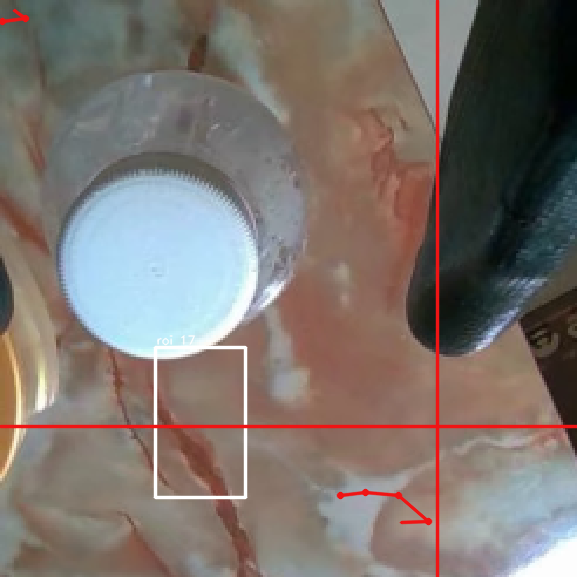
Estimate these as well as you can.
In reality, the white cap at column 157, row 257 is 3 cm wide.
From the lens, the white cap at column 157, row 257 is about 10 cm away.
